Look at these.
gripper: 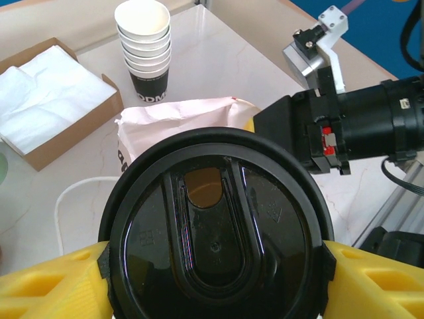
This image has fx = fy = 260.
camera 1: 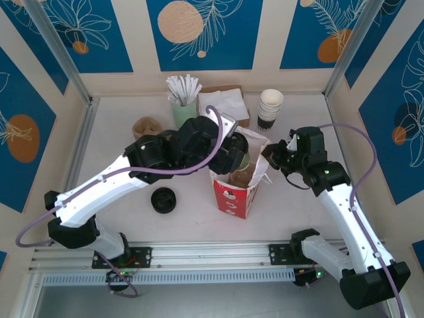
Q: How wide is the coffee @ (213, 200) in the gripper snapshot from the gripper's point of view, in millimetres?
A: To fit around the coffee @ (213, 200) in the gripper snapshot, the fingers should spread 13 millimetres.
